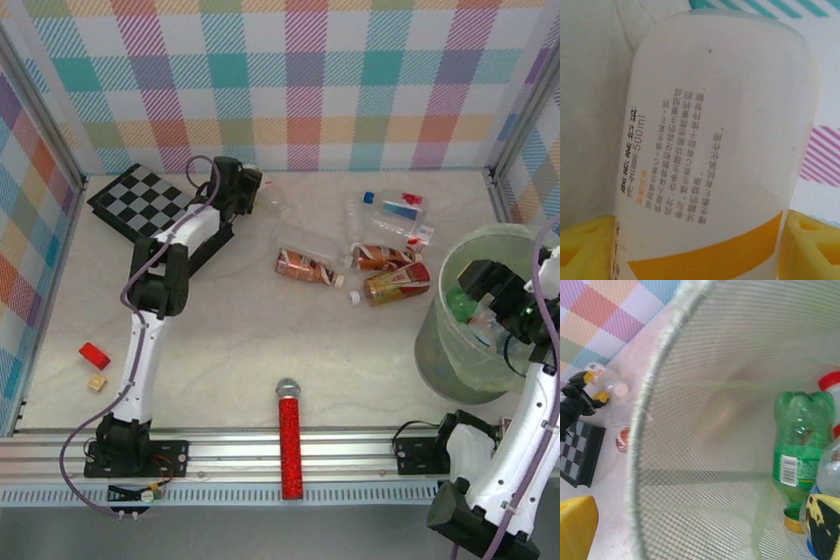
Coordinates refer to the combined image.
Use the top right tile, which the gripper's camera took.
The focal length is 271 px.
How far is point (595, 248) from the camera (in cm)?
7.1
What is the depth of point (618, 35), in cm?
9.9
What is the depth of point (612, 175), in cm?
10.7
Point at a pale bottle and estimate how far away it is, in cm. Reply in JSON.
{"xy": [710, 140], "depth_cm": 6.8}
